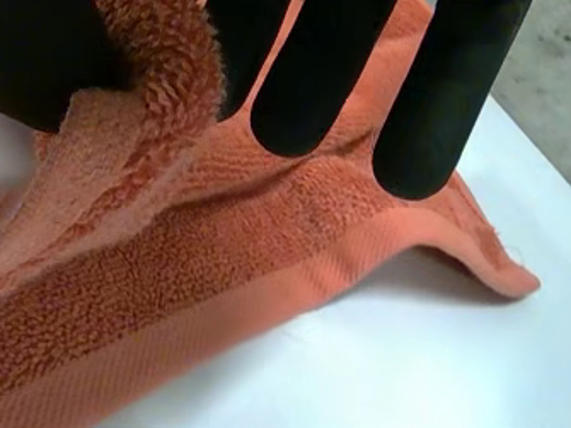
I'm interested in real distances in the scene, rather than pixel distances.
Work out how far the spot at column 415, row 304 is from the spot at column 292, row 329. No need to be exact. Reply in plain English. It comes to 8 cm.
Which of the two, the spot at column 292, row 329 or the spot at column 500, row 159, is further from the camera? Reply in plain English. That's the spot at column 500, row 159.
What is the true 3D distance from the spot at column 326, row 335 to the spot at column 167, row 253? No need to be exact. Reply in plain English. Roughly 7 cm in a straight line.
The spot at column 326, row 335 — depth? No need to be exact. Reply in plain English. The camera is 23 cm from the spot at column 326, row 335.
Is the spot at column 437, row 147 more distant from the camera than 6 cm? Yes
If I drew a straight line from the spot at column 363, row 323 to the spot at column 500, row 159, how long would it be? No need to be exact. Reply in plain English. It comes to 30 cm.
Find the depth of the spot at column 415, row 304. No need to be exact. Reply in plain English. 28 cm, roughly.
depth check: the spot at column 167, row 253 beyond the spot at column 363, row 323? No
